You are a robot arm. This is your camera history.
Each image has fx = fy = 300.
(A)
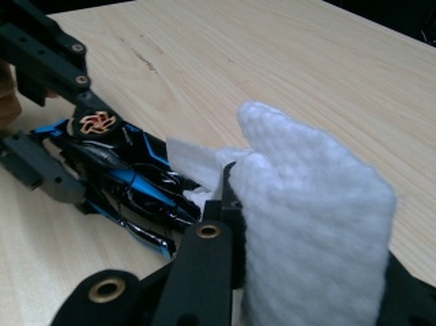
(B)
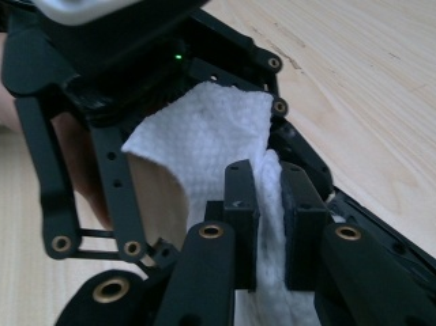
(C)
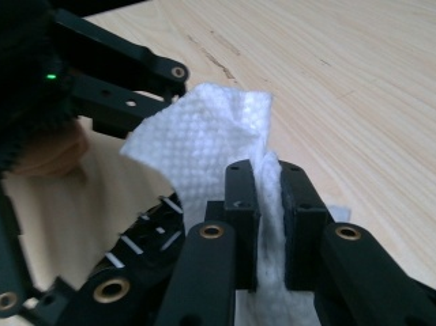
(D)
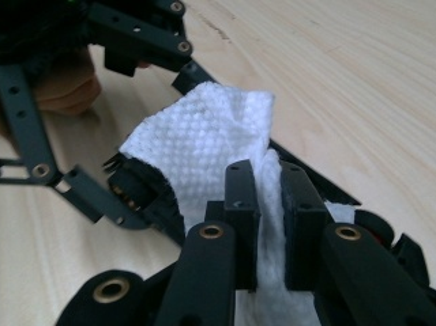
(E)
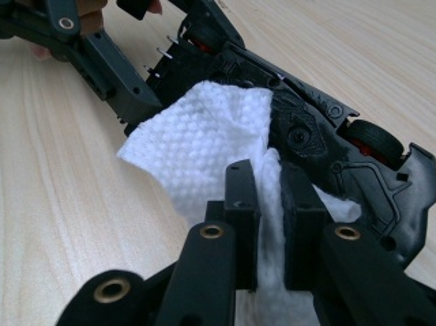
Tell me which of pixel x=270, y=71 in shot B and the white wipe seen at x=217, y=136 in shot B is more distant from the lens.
pixel x=270, y=71 in shot B
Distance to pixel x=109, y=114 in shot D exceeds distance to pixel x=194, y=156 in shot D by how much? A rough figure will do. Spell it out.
five inches
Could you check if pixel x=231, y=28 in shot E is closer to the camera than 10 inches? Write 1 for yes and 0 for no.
1
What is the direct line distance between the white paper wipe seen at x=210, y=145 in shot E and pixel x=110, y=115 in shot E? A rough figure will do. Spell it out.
five inches
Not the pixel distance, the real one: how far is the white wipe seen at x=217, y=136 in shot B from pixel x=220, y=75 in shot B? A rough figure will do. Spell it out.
two inches
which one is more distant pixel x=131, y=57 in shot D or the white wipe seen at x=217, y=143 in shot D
pixel x=131, y=57 in shot D
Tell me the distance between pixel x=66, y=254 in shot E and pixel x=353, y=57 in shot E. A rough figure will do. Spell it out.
nine inches
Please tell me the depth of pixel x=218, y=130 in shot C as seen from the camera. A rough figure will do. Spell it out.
four inches
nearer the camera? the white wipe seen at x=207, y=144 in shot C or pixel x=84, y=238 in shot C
the white wipe seen at x=207, y=144 in shot C
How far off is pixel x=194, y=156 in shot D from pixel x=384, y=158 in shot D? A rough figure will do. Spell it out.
five inches
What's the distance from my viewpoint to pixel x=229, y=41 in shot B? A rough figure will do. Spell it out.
five inches
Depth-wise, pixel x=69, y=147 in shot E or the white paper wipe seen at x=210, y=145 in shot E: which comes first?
the white paper wipe seen at x=210, y=145 in shot E
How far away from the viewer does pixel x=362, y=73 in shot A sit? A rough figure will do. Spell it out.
twelve inches
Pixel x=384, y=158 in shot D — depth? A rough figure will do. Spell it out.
seven inches
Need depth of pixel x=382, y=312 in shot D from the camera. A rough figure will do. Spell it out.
two inches
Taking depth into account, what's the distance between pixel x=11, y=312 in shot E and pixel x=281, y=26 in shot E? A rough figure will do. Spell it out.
ten inches
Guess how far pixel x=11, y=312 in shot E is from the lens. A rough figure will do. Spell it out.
five inches
